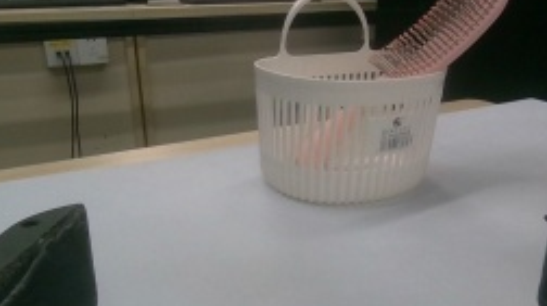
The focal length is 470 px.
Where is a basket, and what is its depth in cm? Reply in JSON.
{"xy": [344, 118], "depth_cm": 34.2}
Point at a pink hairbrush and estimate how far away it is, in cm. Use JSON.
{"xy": [456, 22], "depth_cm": 37.5}
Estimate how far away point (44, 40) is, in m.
1.298
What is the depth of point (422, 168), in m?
0.399
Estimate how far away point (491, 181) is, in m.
0.423
